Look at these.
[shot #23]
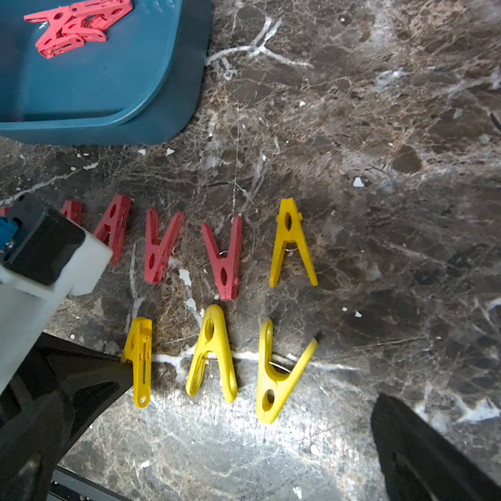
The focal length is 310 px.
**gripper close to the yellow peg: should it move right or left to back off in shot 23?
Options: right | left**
right

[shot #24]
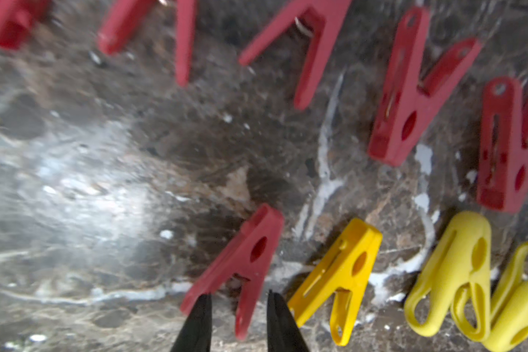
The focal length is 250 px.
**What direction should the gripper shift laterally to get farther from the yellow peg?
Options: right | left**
left

